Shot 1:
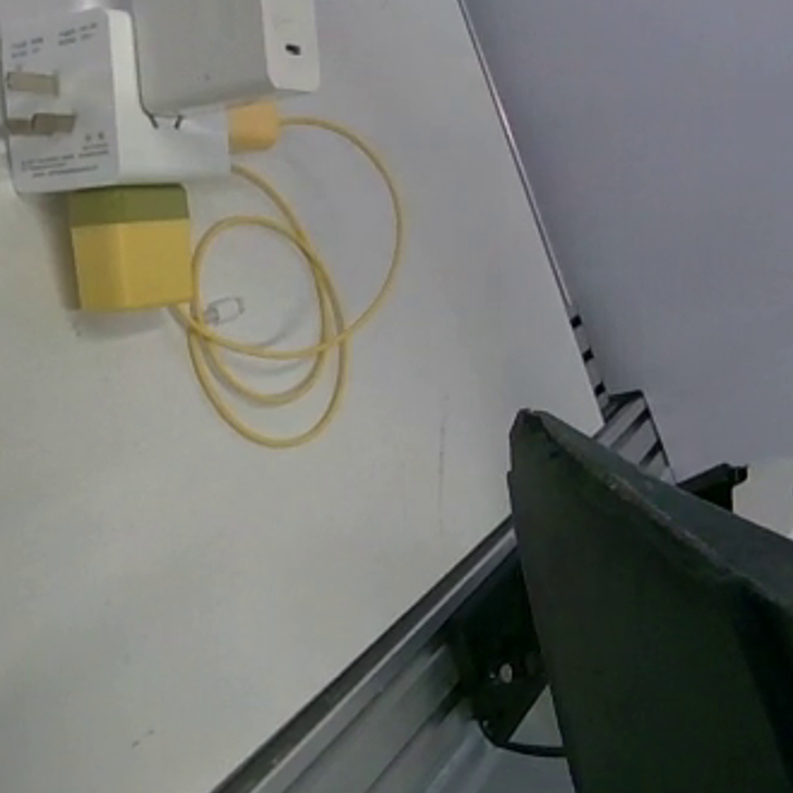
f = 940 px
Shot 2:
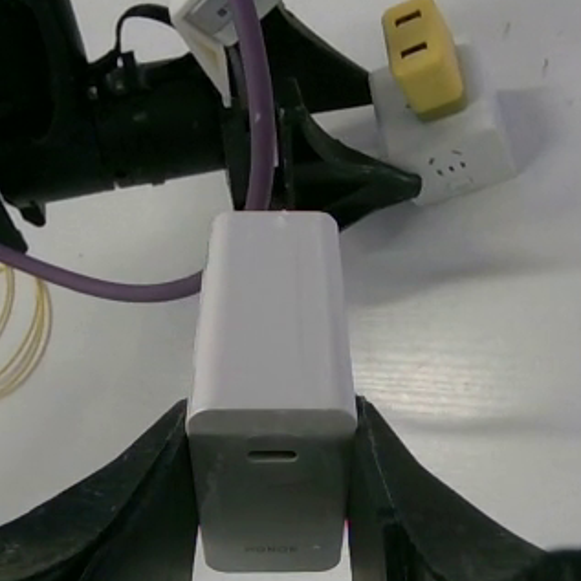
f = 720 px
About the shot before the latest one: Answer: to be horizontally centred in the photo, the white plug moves right.
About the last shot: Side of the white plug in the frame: right.
